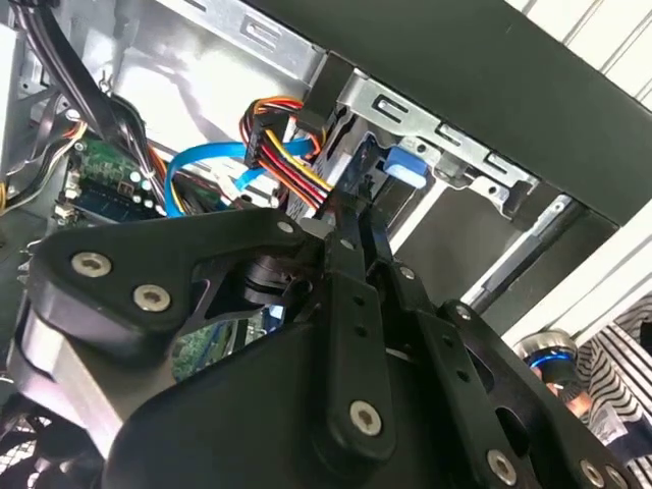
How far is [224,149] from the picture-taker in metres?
0.19

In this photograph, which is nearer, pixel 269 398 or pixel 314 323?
pixel 269 398

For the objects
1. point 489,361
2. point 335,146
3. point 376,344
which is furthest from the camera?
point 335,146

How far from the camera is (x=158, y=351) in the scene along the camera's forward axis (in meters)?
0.07

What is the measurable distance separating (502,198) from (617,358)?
1.733ft

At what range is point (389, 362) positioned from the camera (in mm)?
92

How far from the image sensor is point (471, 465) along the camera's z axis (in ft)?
0.22

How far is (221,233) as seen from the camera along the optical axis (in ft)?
0.33

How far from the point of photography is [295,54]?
124 mm

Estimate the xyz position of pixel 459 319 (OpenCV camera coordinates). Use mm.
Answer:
(39, 23, 117)

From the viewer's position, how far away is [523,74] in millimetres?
124

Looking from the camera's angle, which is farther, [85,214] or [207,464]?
[85,214]

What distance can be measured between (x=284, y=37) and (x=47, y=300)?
0.312ft

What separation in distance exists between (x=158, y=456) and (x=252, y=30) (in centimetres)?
11.2

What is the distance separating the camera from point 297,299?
114mm

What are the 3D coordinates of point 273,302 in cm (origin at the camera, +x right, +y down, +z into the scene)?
(-1.4, 1.7, 11.4)

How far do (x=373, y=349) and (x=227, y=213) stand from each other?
53mm

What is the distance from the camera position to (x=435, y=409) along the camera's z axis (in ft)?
0.27

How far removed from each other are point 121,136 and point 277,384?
206mm

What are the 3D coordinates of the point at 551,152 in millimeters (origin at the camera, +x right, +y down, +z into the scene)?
(79, -31, 138)

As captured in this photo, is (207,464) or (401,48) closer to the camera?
(207,464)

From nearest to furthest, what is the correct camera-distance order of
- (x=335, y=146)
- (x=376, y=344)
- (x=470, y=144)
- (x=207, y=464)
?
(x=207, y=464), (x=376, y=344), (x=470, y=144), (x=335, y=146)

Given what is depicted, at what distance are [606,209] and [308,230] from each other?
114 mm
